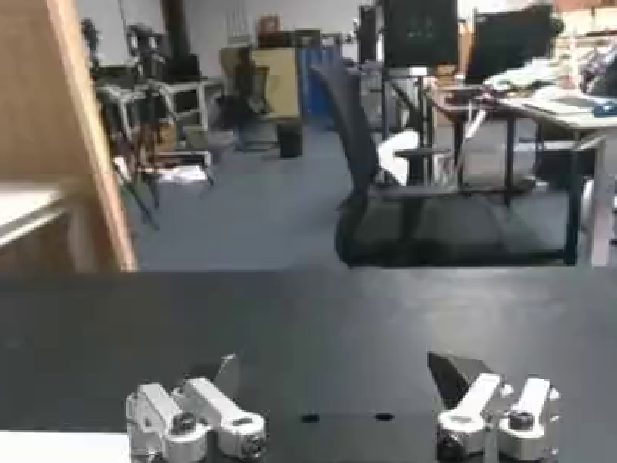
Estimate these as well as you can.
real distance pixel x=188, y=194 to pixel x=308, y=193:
3 ft.
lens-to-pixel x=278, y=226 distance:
11 ft.
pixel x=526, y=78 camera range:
7 ft.
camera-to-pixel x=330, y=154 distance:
18 ft.
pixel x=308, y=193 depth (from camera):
14 ft.
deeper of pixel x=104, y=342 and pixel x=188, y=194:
Pixel x=188, y=194.
